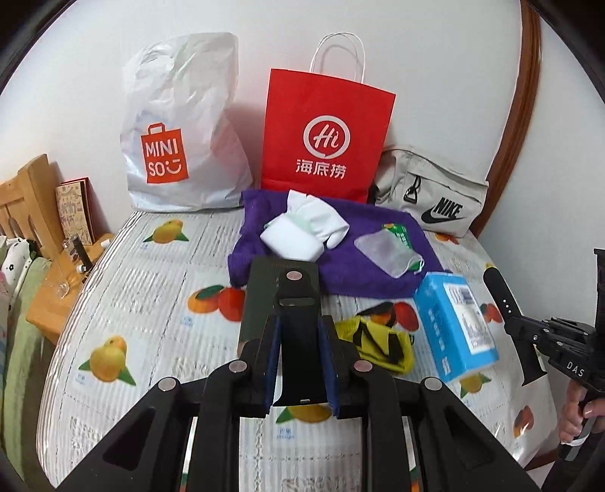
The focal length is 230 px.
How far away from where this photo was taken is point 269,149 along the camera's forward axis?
39.2 centimetres

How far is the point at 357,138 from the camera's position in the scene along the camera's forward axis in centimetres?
37.3

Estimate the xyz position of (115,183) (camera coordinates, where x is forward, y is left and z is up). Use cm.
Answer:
(47.8, 51.9, 22.6)

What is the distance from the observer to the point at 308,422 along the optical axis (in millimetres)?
196

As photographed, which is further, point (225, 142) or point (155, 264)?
point (225, 142)

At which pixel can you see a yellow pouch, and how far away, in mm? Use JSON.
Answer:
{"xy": [378, 341], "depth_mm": 263}

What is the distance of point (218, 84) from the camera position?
24.9 centimetres

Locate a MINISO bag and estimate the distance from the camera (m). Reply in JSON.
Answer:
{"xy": [178, 125], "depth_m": 0.262}

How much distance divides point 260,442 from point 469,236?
2.353 feet

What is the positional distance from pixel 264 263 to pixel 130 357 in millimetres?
200

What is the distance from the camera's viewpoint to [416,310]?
32.3cm

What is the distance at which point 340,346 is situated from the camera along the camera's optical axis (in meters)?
0.09

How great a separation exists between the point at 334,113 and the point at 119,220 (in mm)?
671

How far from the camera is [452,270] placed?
1.370 feet

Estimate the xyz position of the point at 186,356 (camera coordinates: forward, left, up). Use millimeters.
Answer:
(223, 126, -105)

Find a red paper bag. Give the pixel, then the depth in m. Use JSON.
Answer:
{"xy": [325, 133], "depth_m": 0.367}

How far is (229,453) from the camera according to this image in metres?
0.04

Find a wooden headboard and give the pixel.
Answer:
[27, 201]

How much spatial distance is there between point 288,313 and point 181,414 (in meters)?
0.08

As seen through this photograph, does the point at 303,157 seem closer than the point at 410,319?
No

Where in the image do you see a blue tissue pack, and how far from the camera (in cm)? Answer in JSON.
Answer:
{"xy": [454, 326], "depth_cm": 23.9}

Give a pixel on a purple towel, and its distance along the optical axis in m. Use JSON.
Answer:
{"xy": [340, 246], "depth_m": 0.394}

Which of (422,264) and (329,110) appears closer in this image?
(329,110)
